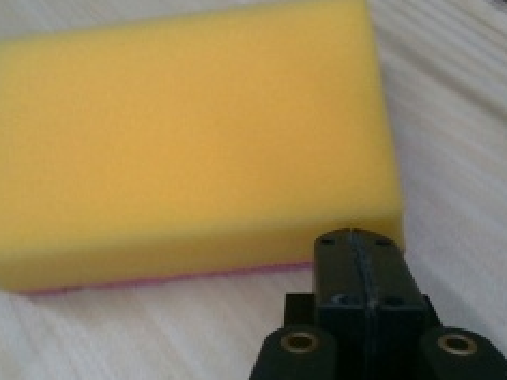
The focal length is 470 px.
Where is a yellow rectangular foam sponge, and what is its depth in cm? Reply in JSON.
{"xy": [177, 147], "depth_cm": 11.2}
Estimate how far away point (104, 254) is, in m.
0.11
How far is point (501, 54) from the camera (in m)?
0.15
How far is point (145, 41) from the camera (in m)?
0.13
